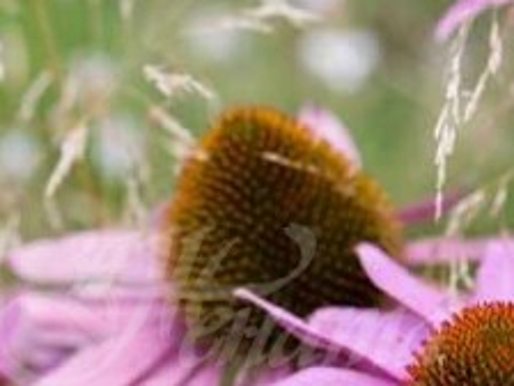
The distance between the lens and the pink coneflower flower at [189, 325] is 18.6 inches.
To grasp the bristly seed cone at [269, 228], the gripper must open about 1.4 inches.
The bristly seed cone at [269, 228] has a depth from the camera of 18.5 inches.
